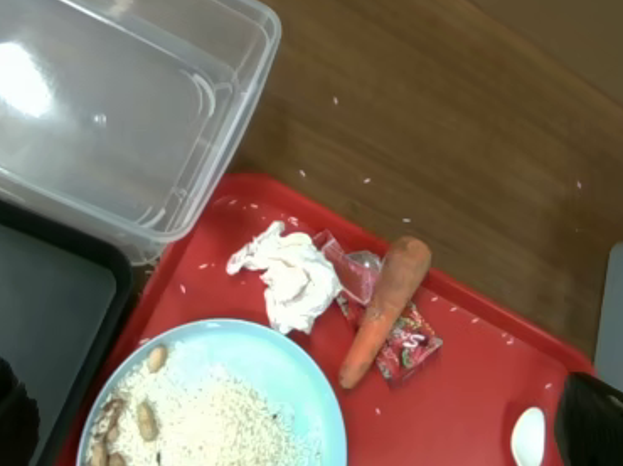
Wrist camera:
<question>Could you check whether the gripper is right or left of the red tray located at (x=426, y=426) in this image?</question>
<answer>Left.</answer>
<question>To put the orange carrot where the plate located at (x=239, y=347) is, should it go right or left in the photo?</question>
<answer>Left.</answer>
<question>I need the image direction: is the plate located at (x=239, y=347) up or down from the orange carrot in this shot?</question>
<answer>Down.</answer>
